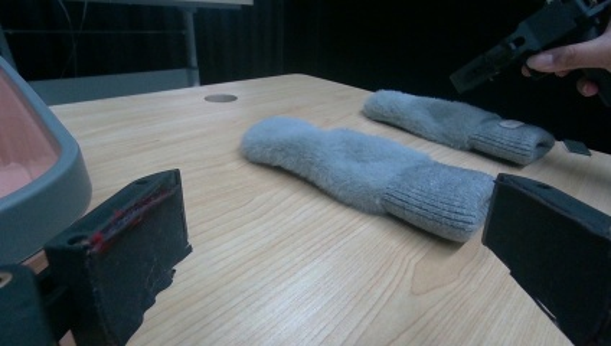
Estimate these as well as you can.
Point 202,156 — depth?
30.2 cm.
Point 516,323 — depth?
15.5 cm.
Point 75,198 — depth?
9.5 cm.
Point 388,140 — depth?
29.1 cm.
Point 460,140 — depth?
35.4 cm.
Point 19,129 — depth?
23.0 cm.
